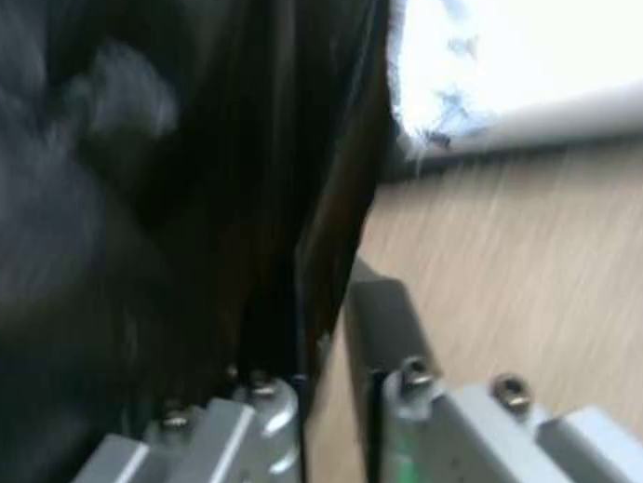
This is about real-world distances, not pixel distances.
[request] How far do you reckon point column 560, row 64 is from point column 586, row 396?
[reply] About 28.6cm, straight-line.
[request] whether point column 521, row 315 is farther from the viewer than point column 591, row 60
Return a boolean.
[reply] False
[request] point column 586, row 396 vs point column 435, row 251, which is further away
[reply] point column 435, row 251
[request] Could you tell me how far apart point column 591, row 60 and point column 532, row 238 really are?
[reply] Just about 17.2cm.
[request] How long would a straight line from point column 569, row 197 to point column 521, row 315 be?
[reply] Looks like 15.4cm.
[request] Depth reading at point column 569, row 197?
[reply] About 52.1cm.
